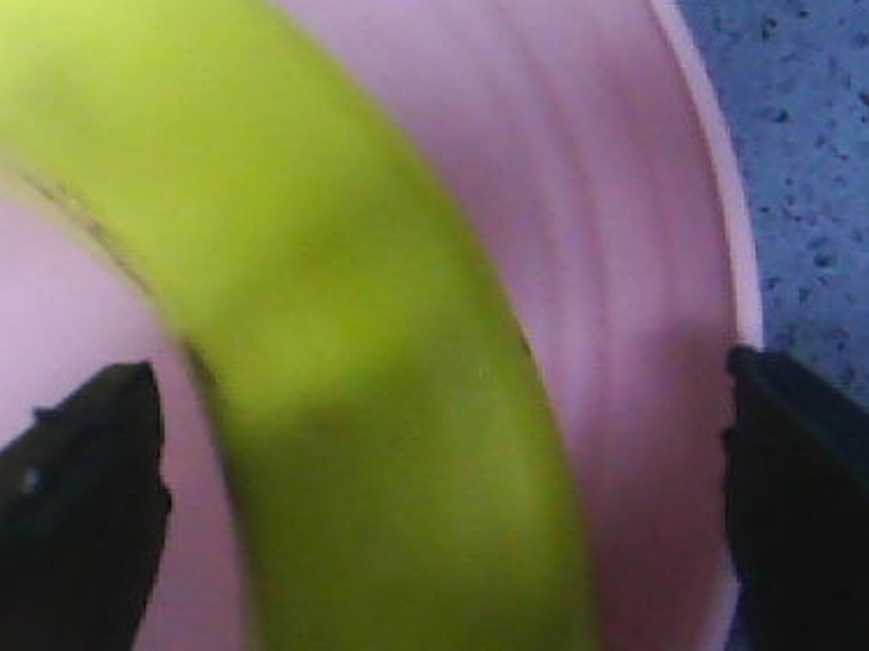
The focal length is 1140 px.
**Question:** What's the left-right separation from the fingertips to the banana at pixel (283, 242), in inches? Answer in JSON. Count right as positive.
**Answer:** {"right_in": -0.6}

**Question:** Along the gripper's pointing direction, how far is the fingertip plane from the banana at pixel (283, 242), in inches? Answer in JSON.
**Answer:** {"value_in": 0.4}

